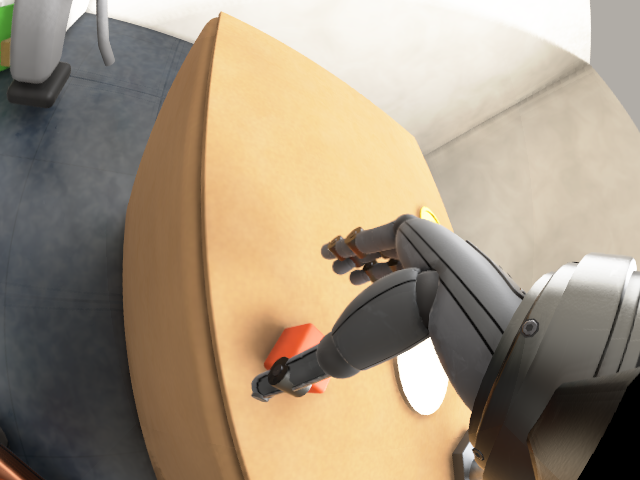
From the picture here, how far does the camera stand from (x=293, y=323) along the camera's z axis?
196mm

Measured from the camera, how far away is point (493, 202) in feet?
7.824

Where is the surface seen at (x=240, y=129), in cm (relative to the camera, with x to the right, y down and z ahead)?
(-7.4, -10.3, 23.3)

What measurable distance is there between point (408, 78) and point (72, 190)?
2253 mm

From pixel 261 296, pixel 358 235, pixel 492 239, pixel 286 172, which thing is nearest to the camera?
pixel 358 235

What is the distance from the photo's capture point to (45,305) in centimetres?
45.8

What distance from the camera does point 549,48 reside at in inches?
54.81

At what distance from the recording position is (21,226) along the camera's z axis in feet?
1.476

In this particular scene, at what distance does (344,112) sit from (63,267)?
83.9cm

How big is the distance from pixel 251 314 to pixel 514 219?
2848 mm

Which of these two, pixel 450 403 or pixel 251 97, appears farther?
pixel 450 403

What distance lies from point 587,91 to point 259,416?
355.4 centimetres

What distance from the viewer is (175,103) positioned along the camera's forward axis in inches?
11.88

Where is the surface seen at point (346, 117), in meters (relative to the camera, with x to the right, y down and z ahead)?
(0.044, -0.201, 0.415)

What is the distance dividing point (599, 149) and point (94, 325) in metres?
3.648

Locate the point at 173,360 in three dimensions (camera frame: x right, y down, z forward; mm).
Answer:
(-123, 101, 190)

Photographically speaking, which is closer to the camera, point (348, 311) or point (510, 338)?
point (510, 338)

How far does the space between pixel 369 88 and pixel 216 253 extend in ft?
7.112

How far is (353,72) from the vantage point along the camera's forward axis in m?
1.734

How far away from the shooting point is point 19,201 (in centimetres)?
45.5

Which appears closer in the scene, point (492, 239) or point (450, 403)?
point (450, 403)

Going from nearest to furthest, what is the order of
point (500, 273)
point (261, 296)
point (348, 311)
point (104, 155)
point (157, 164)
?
1. point (500, 273)
2. point (348, 311)
3. point (261, 296)
4. point (157, 164)
5. point (104, 155)

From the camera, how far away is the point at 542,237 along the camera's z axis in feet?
6.533
